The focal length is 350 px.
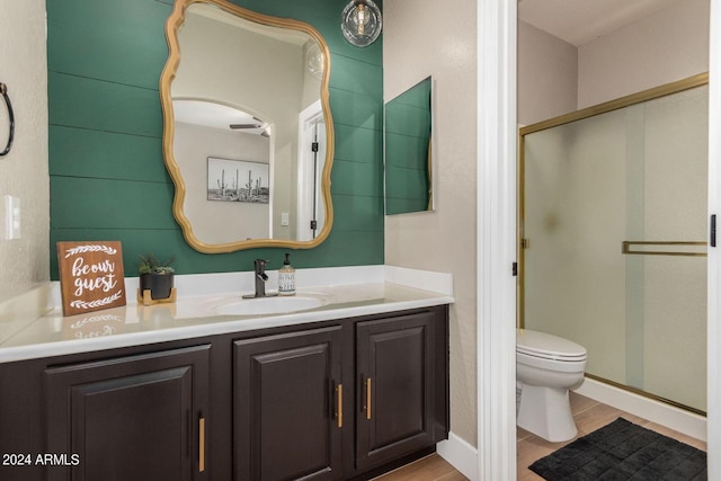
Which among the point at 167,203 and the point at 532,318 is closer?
the point at 167,203

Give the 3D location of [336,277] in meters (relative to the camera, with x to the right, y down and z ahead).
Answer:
(-0.14, 0.21, 1.99)

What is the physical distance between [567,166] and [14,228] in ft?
9.92

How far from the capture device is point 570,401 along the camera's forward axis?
231 cm

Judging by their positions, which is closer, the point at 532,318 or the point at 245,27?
the point at 245,27

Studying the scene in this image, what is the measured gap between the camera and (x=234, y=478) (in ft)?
3.86

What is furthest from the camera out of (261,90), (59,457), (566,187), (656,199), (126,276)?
(566,187)

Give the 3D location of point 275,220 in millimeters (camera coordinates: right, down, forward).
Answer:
(-434, -103, 1809)

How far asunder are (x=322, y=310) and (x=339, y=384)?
30 centimetres

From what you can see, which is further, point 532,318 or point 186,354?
point 532,318

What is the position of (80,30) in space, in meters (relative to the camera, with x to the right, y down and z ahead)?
(-1.13, -0.84, 1.43)

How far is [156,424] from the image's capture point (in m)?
1.06

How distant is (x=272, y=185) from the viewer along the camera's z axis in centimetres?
179

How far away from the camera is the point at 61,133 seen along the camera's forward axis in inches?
55.0

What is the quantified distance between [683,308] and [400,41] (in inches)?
86.0

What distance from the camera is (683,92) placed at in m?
2.00

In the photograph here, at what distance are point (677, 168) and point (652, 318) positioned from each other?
89 cm

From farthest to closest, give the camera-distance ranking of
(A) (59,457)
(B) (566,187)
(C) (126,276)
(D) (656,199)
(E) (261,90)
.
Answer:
(B) (566,187) → (D) (656,199) → (E) (261,90) → (C) (126,276) → (A) (59,457)

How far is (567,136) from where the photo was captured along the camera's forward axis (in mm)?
2594

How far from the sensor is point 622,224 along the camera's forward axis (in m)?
2.30

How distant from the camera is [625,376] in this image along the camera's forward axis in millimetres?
2236

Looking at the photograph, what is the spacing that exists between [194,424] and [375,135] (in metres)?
1.67

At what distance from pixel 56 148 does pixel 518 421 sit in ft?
8.48
